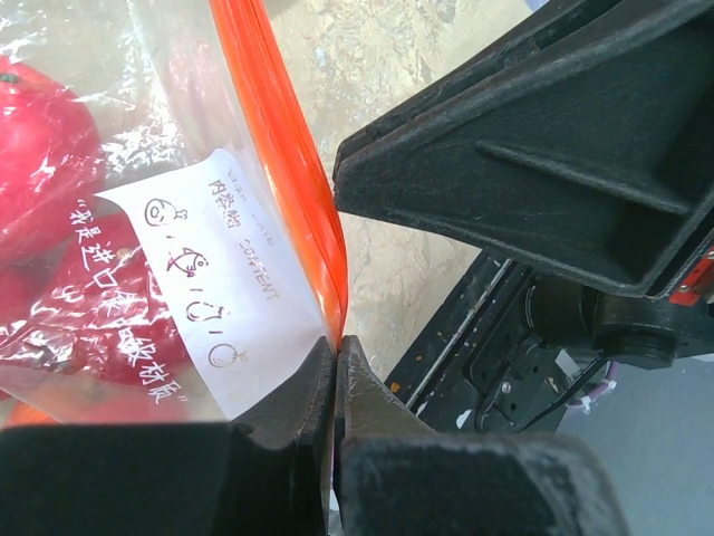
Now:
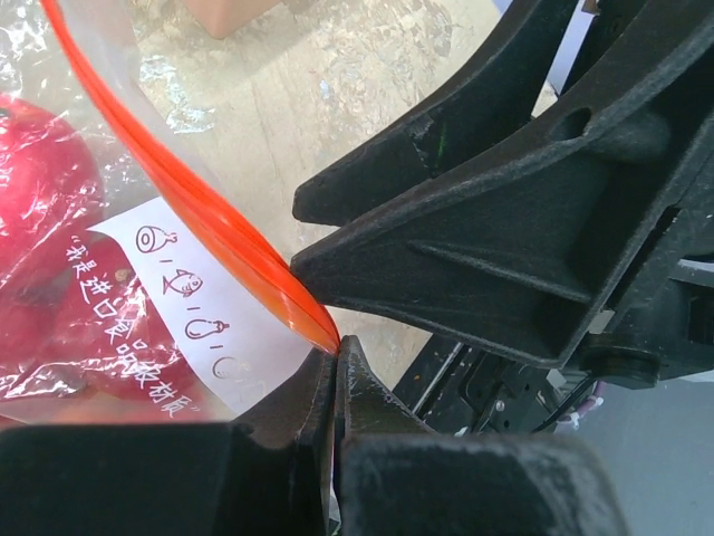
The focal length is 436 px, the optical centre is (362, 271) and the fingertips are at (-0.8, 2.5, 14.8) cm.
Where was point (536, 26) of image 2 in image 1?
out of view
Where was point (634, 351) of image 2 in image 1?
[654, 328]
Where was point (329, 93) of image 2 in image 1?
[325, 60]
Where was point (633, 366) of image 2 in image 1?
[649, 344]
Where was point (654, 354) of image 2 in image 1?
[676, 332]
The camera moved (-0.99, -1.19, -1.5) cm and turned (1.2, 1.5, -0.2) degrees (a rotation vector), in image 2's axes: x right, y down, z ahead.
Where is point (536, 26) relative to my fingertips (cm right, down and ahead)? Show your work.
Same point in image 1: out of view, so can't triangulate
Depth ~ 13.1 cm
Right of the camera ~ 5.3 cm
Down from the camera ~ -7.5 cm
From the fingertips = (right, down, depth) - fingertips = (5.3, -7.5, 13.1) - (-0.8, 2.5, 14.8) = (6.1, -10.0, -1.7) cm
If I closed now, would that point be between the fingertips? no
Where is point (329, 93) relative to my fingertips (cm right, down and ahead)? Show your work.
Same point in image 1: (325, 60)
Lens distortion: small
Without the rotation = (325, 60) rotated by (-1.2, -1.5, 0.2) degrees = (315, 70)
Shift in y = 70 - 93 = -23 px
Pixels from centre = 70 - 271 = -201 px
Depth = (focal length * move down - pixels from centre * move ahead) / shift = (436 * (-1.19) - (-201) * (-1.5)) / (-23) = (-518.84 - 301.5) / (-23) = -820.34 / (-23) = 35.7 cm
Right of the camera = (x - centre x) * depth / focal length = (329 - 362) * 35.7 / 436 = -2.7 cm
Down from the camera = (y - centre y) * depth / focal length = (93 - 271) * 35.7 / 436 = -14.6 cm
From the fingertips = (right, down, depth) - fingertips = (-2.7, -14.6, 35.7) - (-0.8, 2.5, 14.8) = (-1.9, -17.1, 20.9) cm
If I closed now, would that point be between the fingertips? no
